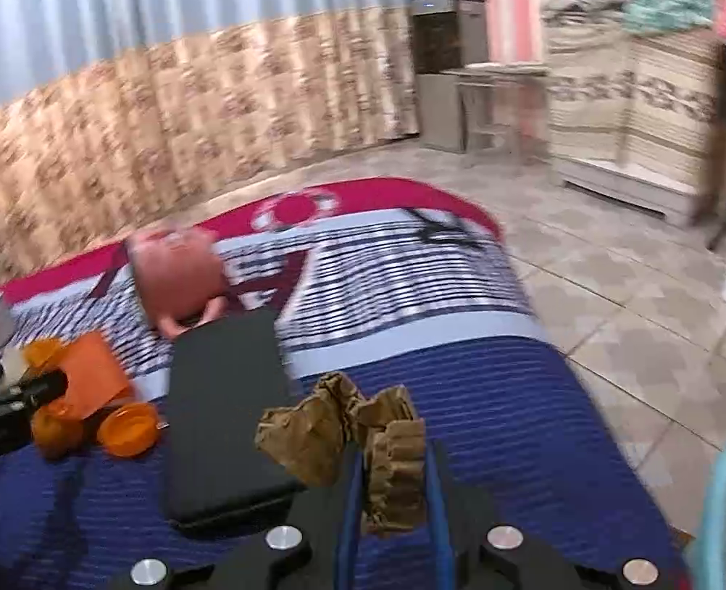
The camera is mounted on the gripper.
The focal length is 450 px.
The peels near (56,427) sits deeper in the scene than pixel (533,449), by 3 centimeters.
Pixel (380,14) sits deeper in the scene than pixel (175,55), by 46 centimeters.
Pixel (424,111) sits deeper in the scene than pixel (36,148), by 99 centimeters.
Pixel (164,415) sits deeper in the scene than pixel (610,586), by 19 centimeters.
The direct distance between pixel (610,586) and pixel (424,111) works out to 297 centimeters.
